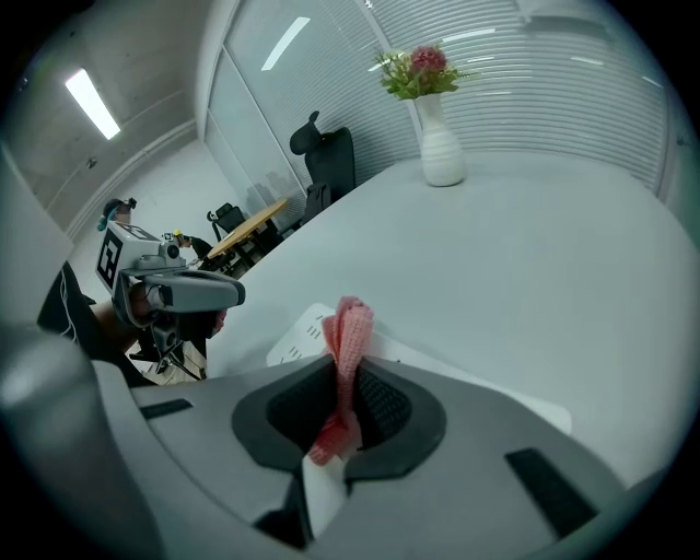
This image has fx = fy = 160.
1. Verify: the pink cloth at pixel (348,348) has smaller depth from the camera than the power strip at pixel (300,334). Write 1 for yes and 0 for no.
1
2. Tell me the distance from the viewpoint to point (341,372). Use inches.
Roughly 3.7 inches
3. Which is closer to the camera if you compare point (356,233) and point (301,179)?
Point (356,233)
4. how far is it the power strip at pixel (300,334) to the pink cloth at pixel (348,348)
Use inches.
Roughly 3.3 inches
